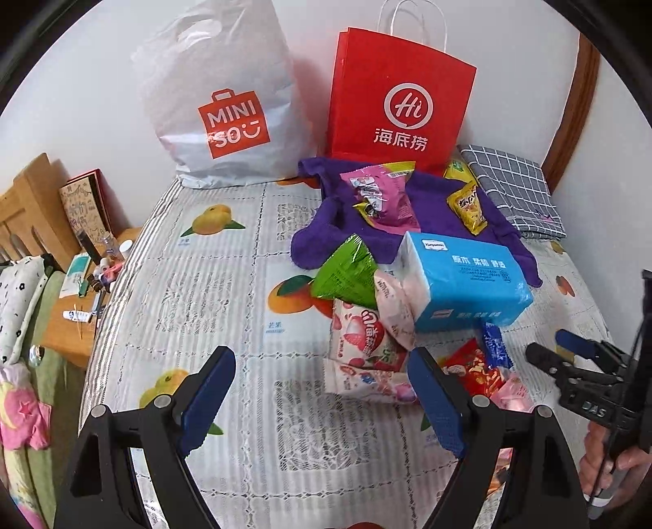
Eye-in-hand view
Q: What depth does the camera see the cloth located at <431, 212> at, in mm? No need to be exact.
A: around 375 mm
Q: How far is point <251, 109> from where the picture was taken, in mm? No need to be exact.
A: around 273 mm
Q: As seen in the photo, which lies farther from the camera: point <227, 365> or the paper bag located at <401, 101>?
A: the paper bag located at <401, 101>
